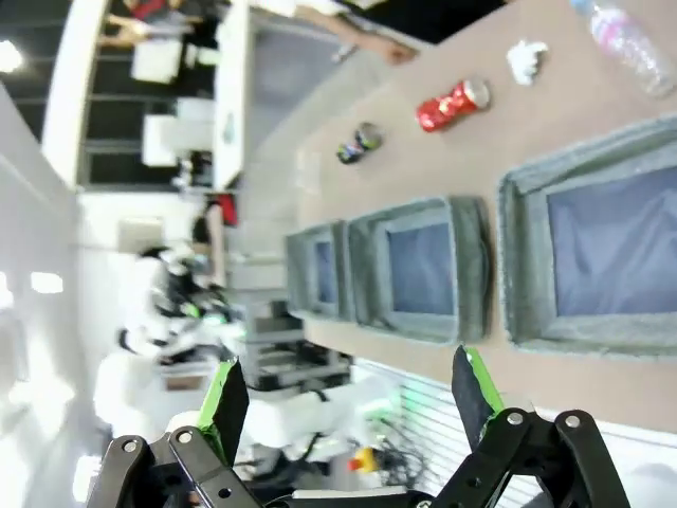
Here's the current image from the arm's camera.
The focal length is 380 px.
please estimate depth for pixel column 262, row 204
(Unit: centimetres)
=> Approximately 436.4 centimetres.
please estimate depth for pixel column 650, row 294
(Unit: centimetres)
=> Approximately 32.6 centimetres.
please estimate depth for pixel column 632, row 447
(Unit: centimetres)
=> Approximately 42.8 centimetres.
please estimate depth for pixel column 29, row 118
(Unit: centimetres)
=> Approximately 399.0 centimetres.
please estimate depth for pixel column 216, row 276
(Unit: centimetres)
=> Approximately 242.9 centimetres.
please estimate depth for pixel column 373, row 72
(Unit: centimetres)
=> Approximately 230.3 centimetres.
